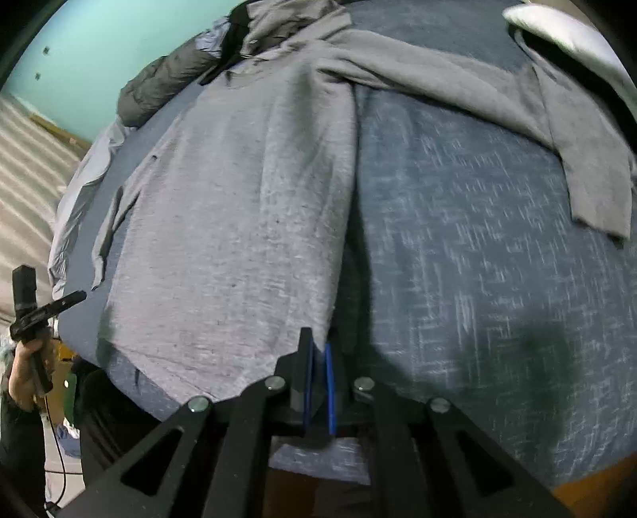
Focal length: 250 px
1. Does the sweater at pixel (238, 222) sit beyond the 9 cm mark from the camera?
Yes
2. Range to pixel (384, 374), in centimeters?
12.3 cm
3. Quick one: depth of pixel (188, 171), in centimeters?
32.0 cm
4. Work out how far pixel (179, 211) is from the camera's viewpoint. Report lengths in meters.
0.286 m
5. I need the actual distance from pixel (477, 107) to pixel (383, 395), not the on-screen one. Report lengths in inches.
9.0 in
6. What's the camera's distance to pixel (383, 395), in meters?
0.074 m
